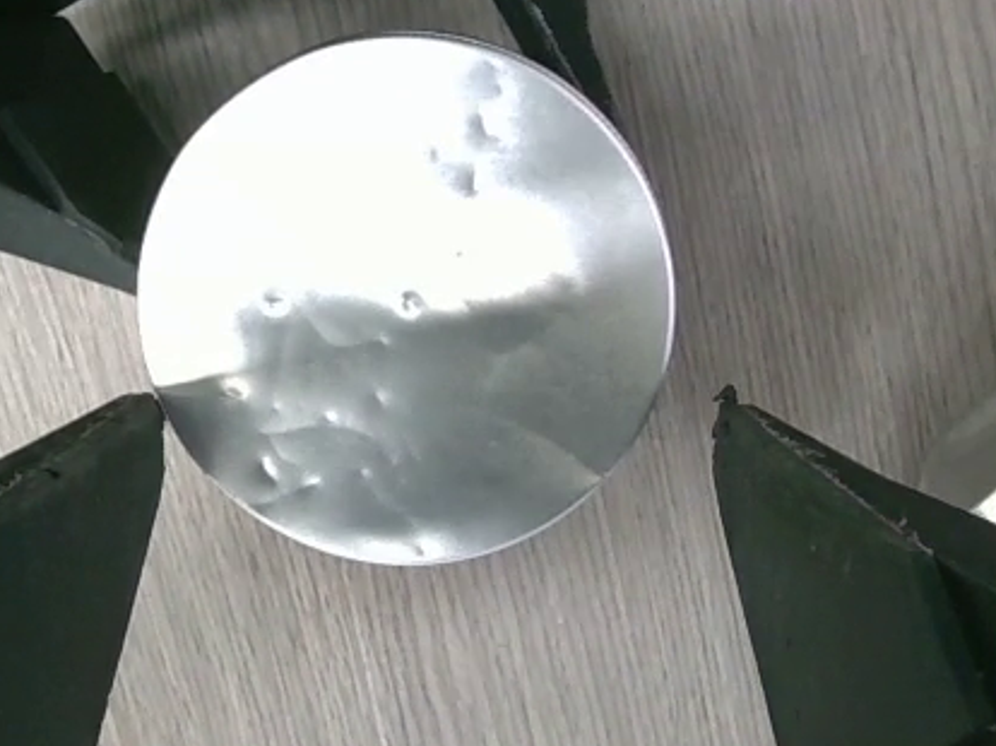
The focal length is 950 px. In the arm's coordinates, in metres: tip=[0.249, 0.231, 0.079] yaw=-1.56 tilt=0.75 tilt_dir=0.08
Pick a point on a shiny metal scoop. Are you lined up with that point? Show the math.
Shiny metal scoop: at (410, 280)
Where the gripper would land if it went straight down: (435, 428)
Offset right in the image ≈ -0.004 m
Offset up in the image ≈ 0.024 m
Image right, in the arm's axes = (cos(yaw), sin(yaw)) = (cos(-1.56), sin(-1.56)) = (0.011, -1.000)
Image up, in the arm's axes = (-sin(yaw), cos(yaw)) = (1.000, 0.011)
Move = offset right * image right + offset up * image up = -0.004 * (0.011, -1.000) + 0.024 * (1.000, 0.011) = (0.024, 0.004) m
New position = tip + move = (0.249, 0.231) + (0.024, 0.004) = (0.273, 0.235) m
Length of the move = sqrt(0.024^2 + 0.004^2) = 0.024 m
Lined up (within 0.02 m)? 0.024 >= 0.02, so no
